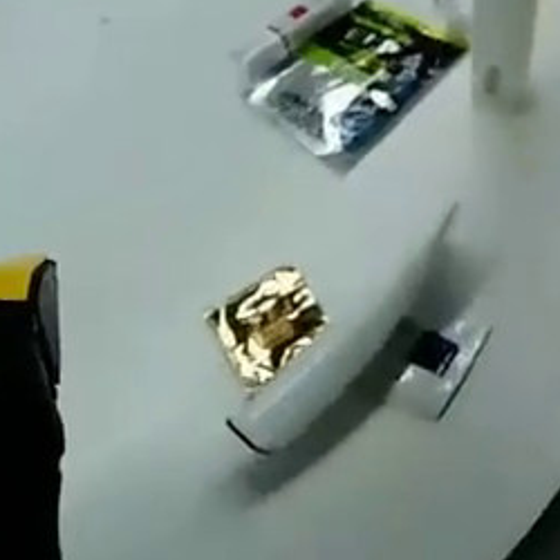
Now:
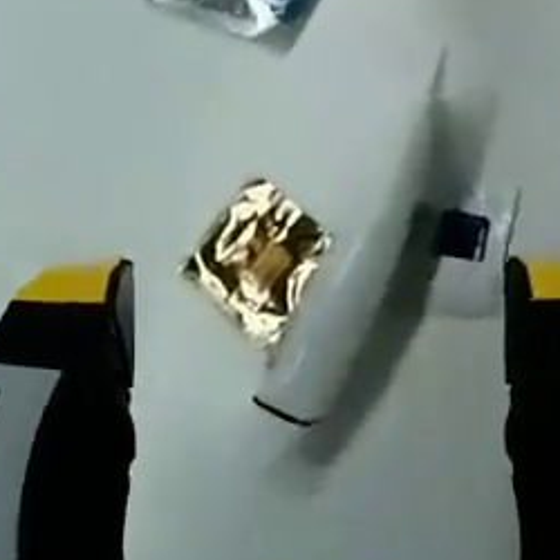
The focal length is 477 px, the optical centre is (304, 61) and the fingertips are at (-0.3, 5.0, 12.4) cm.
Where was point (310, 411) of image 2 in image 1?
[270, 442]
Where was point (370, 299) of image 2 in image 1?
[345, 375]
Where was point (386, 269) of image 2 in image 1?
[363, 358]
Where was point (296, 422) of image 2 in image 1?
[255, 449]
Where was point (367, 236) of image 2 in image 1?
[354, 328]
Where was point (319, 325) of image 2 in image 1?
[297, 380]
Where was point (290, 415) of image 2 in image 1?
[252, 442]
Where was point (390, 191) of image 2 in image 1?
[384, 300]
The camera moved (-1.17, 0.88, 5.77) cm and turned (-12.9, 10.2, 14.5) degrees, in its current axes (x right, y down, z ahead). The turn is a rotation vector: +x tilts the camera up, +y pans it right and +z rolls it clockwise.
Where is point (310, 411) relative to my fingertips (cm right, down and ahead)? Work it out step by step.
Same point in image 1: (270, 442)
Lens distortion: too large to triangulate
Depth ≈ 13.8 cm
Right of the camera ≈ 0.2 cm
Down from the camera ≈ 12.6 cm
From the fingertips = (right, down, depth) − fingertips = (0.2, 12.6, 13.8) − (-0.3, 5.0, 12.4) = (0.5, 7.6, 1.4) cm
Between the fingers? no
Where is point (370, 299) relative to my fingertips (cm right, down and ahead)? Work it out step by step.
Same point in image 1: (345, 375)
Lens distortion: too large to triangulate
Depth ≈ 16.0 cm
Right of the camera ≈ 2.5 cm
Down from the camera ≈ 8.8 cm
From the fingertips = (right, down, depth) − fingertips = (2.5, 8.8, 16.0) − (-0.3, 5.0, 12.4) = (2.8, 3.8, 3.6) cm
Between the fingers? no
